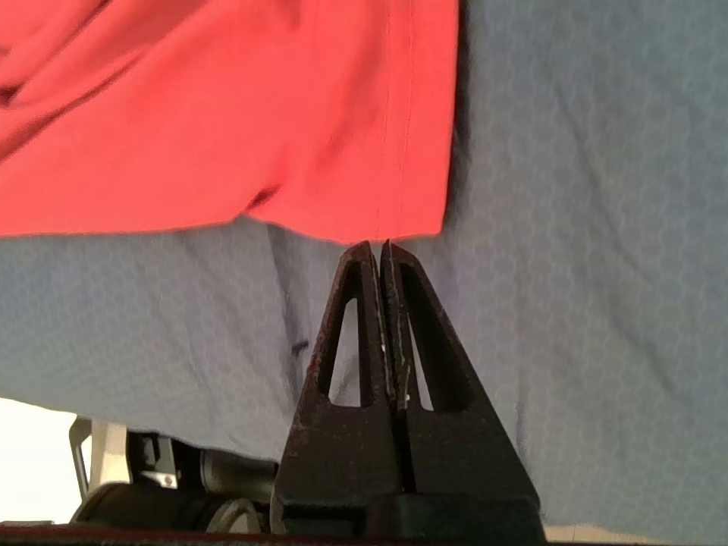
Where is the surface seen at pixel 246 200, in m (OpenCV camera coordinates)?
(-0.042, -0.026, 0.172)

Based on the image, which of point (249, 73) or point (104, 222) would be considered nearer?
point (249, 73)

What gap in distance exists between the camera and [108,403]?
276 mm

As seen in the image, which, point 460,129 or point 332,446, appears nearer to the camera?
point 332,446

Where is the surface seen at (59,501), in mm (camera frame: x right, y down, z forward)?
(-625, 469, 961)

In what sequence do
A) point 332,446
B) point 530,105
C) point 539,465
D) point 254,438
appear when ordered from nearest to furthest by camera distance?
point 332,446
point 530,105
point 539,465
point 254,438

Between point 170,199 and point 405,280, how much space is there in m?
0.11

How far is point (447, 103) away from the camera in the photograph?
16.2cm

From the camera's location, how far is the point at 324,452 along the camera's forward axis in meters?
0.08

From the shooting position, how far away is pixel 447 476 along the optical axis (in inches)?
2.94

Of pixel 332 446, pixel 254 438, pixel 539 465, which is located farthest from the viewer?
pixel 254 438

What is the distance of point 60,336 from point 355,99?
20.4 cm

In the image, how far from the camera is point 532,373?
187 mm

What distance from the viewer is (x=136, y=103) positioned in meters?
0.18

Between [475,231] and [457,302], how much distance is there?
0.03 m

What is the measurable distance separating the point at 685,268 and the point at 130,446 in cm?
71.9

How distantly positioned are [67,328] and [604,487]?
0.870ft

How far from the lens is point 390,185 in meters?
0.16

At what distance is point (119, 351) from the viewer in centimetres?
24.5

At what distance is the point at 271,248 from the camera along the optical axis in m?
0.21

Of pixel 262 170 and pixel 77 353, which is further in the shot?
pixel 77 353

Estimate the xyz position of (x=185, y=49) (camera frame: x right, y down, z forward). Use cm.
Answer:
(-6.5, -8.1, 17.4)

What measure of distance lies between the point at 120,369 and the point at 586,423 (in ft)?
0.73
